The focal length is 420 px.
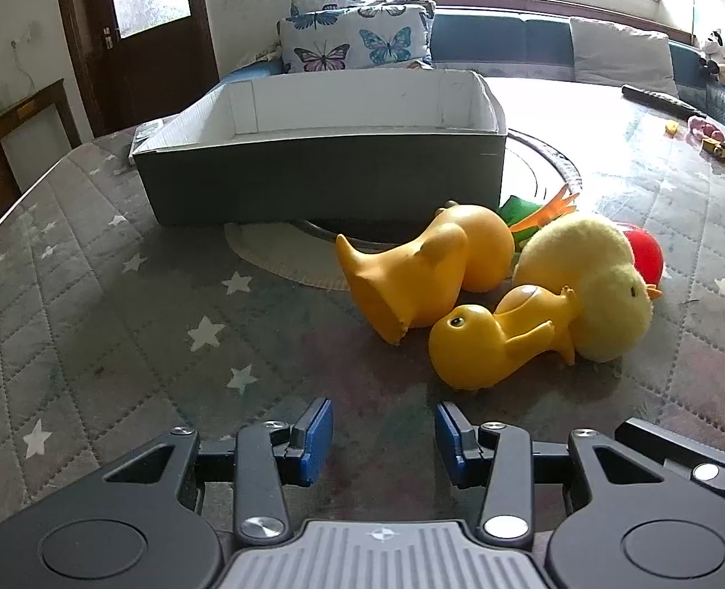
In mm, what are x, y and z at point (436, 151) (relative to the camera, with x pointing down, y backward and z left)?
(-93, -256, -47)

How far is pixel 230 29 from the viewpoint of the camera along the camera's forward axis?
66.62 inches

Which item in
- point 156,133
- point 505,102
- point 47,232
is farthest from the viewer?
point 505,102

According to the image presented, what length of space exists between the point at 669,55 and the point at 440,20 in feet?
4.041

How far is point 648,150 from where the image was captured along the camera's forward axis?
387 mm

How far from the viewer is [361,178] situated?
10.94 inches

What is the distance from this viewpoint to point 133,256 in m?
0.304

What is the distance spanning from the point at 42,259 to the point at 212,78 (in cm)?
194.7

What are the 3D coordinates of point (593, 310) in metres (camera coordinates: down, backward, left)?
(0.007, -0.170, -0.106)

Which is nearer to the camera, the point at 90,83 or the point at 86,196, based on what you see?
the point at 86,196

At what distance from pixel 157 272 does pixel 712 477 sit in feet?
1.081

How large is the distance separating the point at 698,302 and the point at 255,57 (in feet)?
6.040

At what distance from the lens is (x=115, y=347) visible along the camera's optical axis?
0.753 ft

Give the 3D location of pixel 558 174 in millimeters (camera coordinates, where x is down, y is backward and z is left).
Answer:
(-113, -348, -181)

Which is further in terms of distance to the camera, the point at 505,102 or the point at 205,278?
the point at 505,102

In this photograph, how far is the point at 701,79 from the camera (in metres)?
1.536

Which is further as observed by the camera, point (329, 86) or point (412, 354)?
point (329, 86)

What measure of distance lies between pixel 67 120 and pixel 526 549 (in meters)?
2.775

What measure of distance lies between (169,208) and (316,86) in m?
0.213

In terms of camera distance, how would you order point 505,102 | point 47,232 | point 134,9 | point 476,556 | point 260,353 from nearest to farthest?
point 476,556 < point 260,353 < point 47,232 < point 505,102 < point 134,9

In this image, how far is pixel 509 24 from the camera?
1582 millimetres

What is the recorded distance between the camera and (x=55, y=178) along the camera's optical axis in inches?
20.47

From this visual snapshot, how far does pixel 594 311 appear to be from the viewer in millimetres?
170
